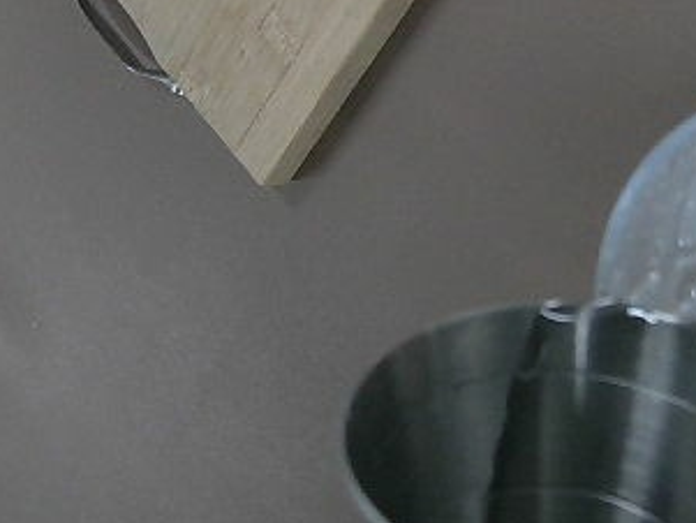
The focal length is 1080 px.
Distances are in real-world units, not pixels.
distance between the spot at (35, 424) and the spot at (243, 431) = 146 millimetres
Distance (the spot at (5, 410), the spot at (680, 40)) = 408 millimetres
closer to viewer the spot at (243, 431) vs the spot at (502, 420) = the spot at (502, 420)
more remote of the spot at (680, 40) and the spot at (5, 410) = the spot at (5, 410)
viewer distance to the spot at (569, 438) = 177 millimetres
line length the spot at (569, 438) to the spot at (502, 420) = 11 millimetres
